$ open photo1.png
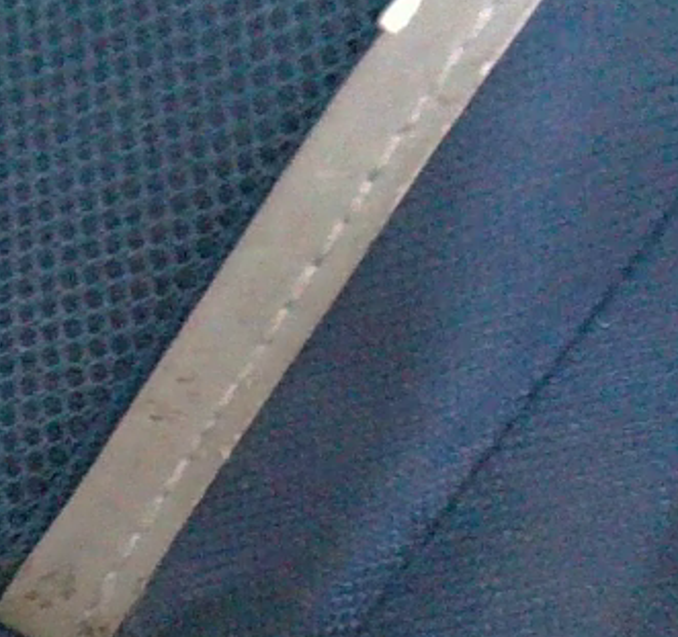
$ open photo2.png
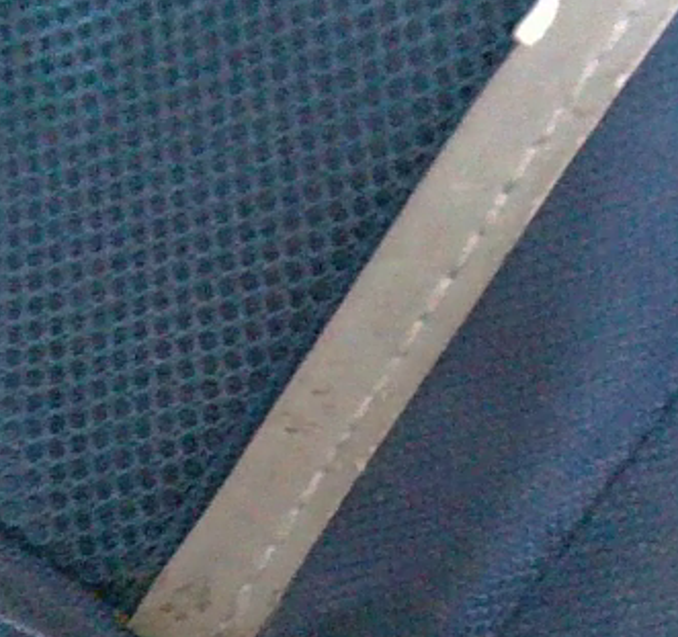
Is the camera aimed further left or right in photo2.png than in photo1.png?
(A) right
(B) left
B

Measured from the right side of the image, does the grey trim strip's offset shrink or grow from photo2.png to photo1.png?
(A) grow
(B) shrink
A

